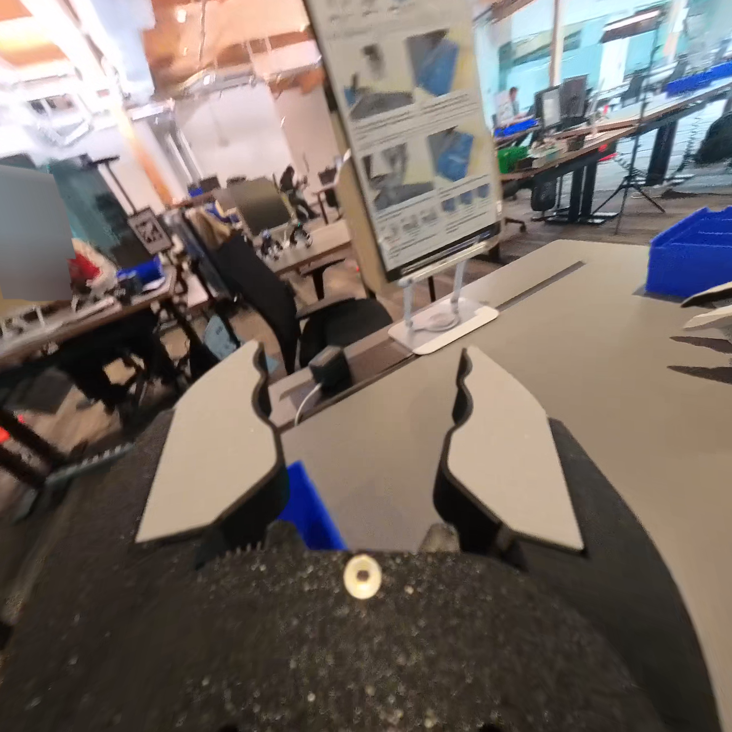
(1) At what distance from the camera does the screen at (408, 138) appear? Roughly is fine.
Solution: approximately 52 centimeters
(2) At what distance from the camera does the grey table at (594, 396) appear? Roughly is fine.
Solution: approximately 45 centimeters
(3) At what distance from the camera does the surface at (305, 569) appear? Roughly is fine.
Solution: approximately 5 centimeters
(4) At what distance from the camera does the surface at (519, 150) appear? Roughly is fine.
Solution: approximately 220 centimeters
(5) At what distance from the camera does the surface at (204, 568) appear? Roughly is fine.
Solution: approximately 5 centimeters
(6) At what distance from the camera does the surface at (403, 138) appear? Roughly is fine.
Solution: approximately 52 centimeters
